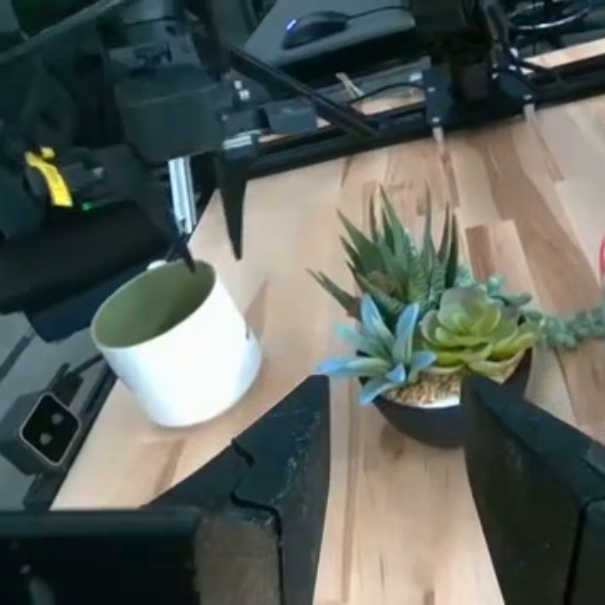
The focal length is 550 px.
Query: When passing the white mug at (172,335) over to the spiky plant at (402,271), does the object travel leftward in the photo?
1) no 2) yes
Result: 1
Query: If a visual-servo error is the spiky plant's pixel position minus the white mug's, does the x part of that error point left or right?
1) left 2) right
Result: 2
